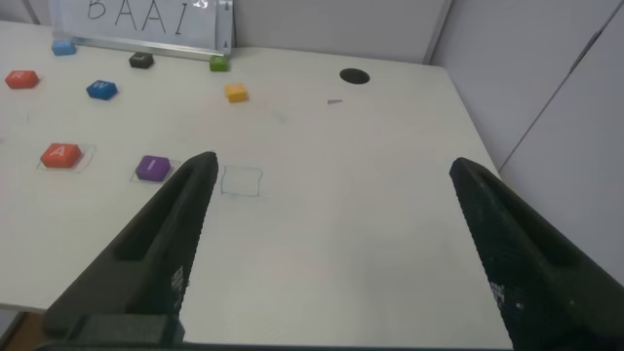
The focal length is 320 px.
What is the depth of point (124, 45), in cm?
59.9
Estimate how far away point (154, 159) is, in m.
0.40
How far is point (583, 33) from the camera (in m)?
0.36
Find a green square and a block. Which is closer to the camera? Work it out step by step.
Green square: pixel (217, 59), depth ≈ 57.6 cm
Block: pixel (61, 156), depth ≈ 38.8 cm
Compare the depths: 38.8 < 57.6
Answer: block
